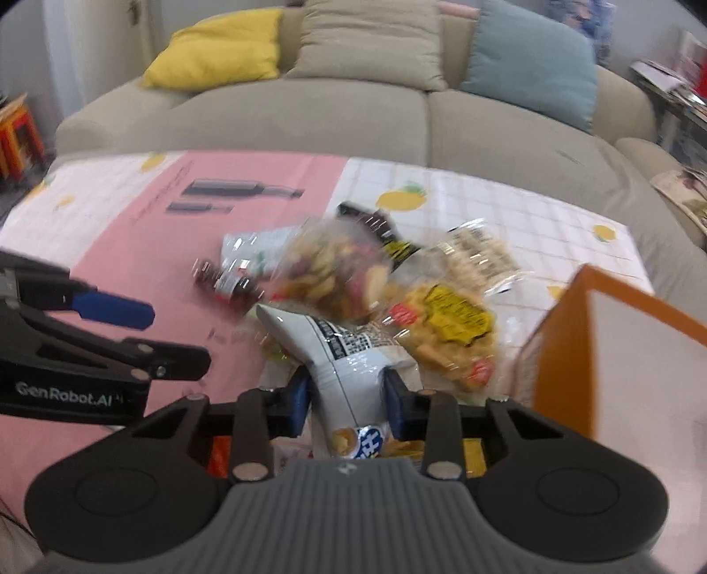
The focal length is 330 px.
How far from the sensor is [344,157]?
1.629 ft

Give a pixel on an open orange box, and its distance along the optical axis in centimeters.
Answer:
(619, 353), 18.6 centimeters

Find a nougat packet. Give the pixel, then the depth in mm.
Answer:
(480,252), 309 mm

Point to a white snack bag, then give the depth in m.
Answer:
(349,367), 0.122 m

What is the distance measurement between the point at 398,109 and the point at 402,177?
1.047ft

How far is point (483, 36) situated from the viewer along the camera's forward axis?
722 mm

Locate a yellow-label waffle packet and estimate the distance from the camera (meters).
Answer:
(446,327), 0.240 meters

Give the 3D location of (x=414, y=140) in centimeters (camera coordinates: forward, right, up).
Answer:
(56.7, 12.3, 29.8)

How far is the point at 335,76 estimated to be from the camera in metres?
0.767

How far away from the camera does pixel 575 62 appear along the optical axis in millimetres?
663

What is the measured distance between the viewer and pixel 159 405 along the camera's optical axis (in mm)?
217

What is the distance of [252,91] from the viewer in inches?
27.95

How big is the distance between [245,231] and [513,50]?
0.988 meters

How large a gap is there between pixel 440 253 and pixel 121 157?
2.111 feet

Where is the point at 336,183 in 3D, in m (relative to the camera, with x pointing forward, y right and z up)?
(0.425, -0.018, 0.153)

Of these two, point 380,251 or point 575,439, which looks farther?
point 380,251

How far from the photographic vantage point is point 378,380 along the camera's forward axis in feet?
0.404

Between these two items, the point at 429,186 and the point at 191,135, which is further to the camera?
the point at 191,135

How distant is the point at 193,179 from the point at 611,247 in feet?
2.100

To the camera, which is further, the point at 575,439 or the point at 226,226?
the point at 226,226

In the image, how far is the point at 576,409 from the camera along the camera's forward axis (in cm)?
12.5
